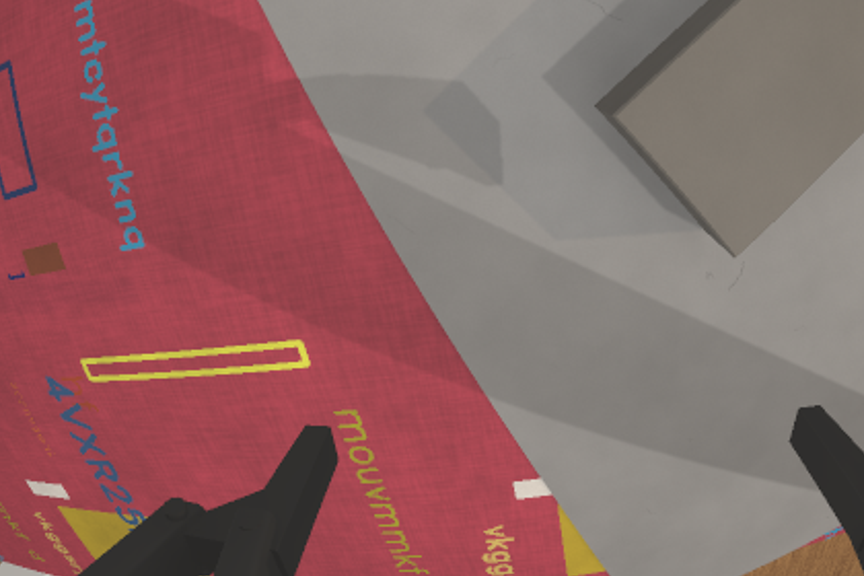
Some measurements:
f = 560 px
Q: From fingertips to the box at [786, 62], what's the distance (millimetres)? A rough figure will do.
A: 128 mm
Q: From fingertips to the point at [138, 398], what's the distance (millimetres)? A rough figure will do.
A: 225 mm
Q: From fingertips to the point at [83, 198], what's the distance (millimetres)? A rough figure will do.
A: 217 mm
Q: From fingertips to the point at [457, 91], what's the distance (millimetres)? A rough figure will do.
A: 122 mm
